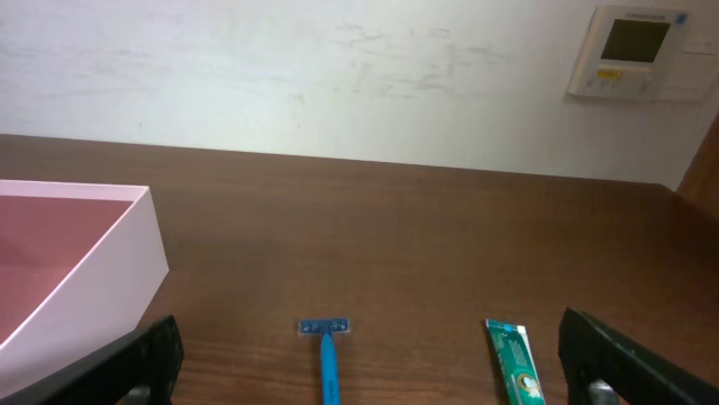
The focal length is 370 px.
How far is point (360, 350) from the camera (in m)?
0.294
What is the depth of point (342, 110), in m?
0.594
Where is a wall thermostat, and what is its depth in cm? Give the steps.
Location: (635, 51)
Endpoints: (580, 49), (676, 56)
Apparent span = sqrt((676 - 580)**2 + (56 - 49)**2) = 96 px
Actual span ~ 14.4 cm
Depth = focal length * actual span / apparent span = 370 * 14.4 / 96 = 55.5 cm
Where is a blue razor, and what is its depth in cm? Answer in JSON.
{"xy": [327, 354], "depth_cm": 26.9}
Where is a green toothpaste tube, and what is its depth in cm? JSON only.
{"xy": [515, 360], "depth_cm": 27.8}
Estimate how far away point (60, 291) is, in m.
0.204
